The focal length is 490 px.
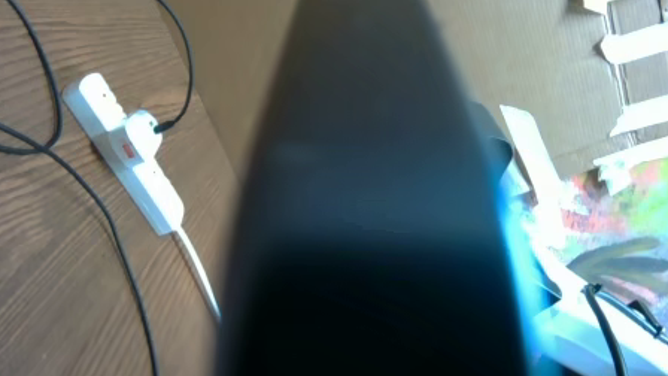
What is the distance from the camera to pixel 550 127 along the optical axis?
0.957 metres

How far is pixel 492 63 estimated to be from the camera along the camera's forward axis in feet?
2.993

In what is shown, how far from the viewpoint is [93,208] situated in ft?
1.611

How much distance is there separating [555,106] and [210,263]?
70.1 centimetres

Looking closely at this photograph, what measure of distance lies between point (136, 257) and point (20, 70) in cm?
22.4

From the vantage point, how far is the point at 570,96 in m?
0.934

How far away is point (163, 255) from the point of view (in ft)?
1.950

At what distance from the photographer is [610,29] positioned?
0.887 m

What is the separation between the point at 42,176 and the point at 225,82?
532 mm

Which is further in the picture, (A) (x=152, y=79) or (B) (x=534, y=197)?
(B) (x=534, y=197)

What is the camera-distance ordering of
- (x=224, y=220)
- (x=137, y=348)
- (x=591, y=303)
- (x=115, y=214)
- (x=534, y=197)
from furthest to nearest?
(x=534, y=197) → (x=224, y=220) → (x=115, y=214) → (x=137, y=348) → (x=591, y=303)

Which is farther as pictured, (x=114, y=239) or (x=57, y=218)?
(x=114, y=239)

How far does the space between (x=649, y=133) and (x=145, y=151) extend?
0.930 metres

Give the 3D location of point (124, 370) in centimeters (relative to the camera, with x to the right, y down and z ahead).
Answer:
(-20.0, 17.4, 45.6)

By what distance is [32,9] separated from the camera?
502 mm

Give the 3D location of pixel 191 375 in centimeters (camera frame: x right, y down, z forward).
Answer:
(-16.8, 22.0, 56.6)

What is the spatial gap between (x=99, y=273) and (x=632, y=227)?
1.022m

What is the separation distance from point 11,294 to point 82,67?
0.305 meters

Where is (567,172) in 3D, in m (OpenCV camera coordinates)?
(0.470, -0.032, 0.991)

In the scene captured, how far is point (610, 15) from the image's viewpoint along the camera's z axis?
0.879m

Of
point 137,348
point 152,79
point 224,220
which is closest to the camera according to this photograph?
point 137,348

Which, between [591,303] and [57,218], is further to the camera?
[57,218]

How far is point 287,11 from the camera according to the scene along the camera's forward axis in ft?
2.883
